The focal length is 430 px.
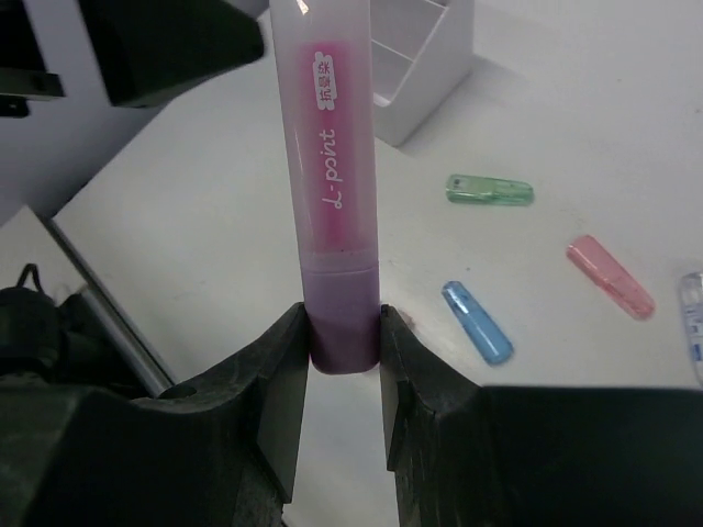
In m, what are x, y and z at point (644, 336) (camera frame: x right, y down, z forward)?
(0.239, 0.064, 0.360)

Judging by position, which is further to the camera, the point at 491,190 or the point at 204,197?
the point at 204,197

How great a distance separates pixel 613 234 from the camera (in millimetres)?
399

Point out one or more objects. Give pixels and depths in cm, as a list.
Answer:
- pink marker (326, 198): 11.2 cm

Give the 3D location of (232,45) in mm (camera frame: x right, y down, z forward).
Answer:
(-44, -74, 147)

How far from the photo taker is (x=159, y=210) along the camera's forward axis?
0.552 metres

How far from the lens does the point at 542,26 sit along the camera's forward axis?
51.4 centimetres

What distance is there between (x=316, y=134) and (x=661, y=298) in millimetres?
382

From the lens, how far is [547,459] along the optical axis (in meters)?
0.031

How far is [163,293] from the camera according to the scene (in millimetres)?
501

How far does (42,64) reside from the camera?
0.552 feet

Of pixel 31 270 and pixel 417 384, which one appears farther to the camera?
pixel 31 270

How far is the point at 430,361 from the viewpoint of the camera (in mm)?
94

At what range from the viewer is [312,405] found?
0.408m

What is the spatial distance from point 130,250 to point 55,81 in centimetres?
41.3

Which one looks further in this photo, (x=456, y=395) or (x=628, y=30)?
(x=628, y=30)

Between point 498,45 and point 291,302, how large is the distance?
394 mm

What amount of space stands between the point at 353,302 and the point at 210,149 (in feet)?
1.684
